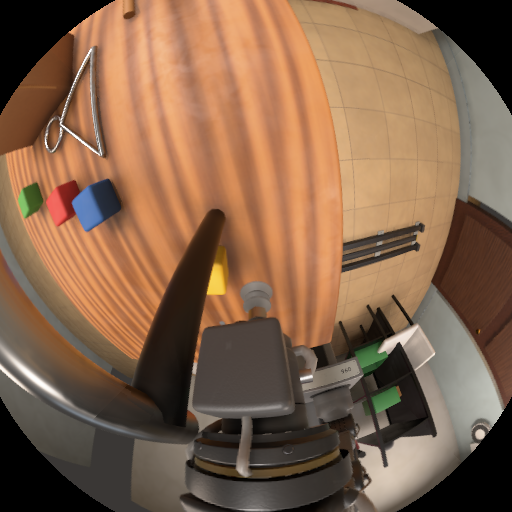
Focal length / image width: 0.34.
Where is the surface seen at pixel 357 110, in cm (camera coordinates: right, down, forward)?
(57.9, -82.9, 63.9)

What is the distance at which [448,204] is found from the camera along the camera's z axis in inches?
36.44

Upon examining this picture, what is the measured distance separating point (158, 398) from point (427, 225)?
1938 millimetres

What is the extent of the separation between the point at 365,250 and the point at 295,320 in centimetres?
108.1

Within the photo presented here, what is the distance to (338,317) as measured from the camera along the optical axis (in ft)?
5.302

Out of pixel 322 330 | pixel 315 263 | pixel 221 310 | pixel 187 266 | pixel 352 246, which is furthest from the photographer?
pixel 352 246

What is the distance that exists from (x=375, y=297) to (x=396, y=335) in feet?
1.559

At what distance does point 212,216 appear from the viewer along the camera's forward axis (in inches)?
7.68

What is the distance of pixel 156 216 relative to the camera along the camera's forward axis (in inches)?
8.56

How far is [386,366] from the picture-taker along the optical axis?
1382mm

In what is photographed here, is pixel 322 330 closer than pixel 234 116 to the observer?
No

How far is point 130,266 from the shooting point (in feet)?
0.858

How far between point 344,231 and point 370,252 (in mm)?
319

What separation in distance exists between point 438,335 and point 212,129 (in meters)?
3.126

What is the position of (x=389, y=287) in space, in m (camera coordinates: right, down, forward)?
(1.386, 0.327, 1.443)

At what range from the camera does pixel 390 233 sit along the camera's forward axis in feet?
3.472

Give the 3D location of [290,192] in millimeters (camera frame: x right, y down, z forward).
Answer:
(44, -81, 212)

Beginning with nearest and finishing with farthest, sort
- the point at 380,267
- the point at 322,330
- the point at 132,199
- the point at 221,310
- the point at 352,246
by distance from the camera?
the point at 132,199
the point at 221,310
the point at 322,330
the point at 352,246
the point at 380,267

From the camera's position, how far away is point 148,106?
0.133 metres

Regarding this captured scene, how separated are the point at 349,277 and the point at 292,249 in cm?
128.6

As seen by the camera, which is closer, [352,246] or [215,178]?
[215,178]

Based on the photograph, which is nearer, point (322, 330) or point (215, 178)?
point (215, 178)

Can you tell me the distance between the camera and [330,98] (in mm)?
616
